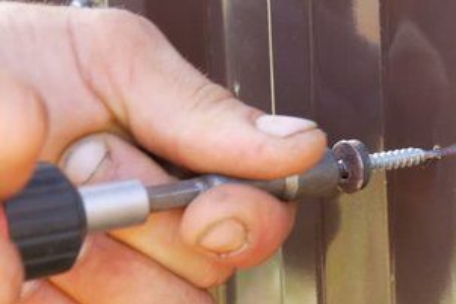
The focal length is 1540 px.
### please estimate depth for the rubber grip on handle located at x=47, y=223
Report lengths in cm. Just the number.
39.9

